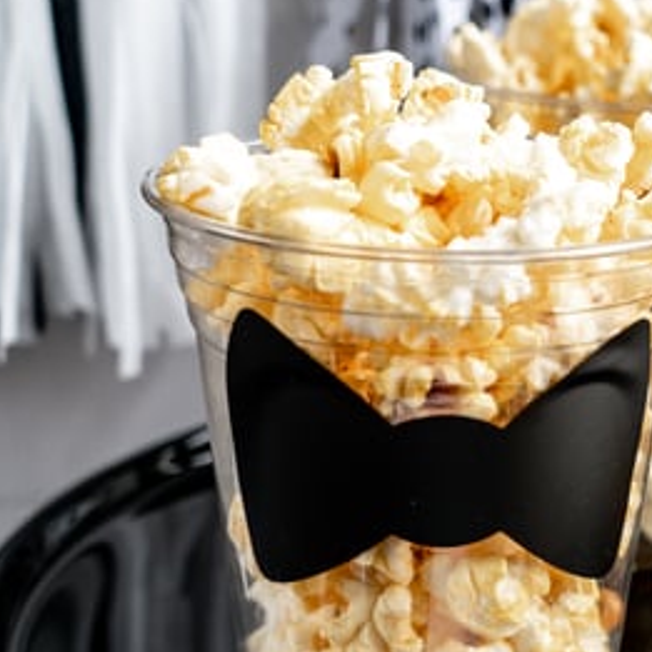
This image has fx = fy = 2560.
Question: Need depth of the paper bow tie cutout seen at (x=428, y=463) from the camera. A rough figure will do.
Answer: 41 centimeters.

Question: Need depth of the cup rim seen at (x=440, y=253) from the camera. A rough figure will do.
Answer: 40 centimeters.

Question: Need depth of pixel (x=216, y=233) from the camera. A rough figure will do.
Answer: 41 centimeters.

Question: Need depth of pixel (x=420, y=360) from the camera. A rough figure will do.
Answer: 41 centimeters.

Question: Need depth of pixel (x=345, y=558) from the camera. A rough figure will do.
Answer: 42 centimeters.

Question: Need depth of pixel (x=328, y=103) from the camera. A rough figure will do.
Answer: 44 centimeters.

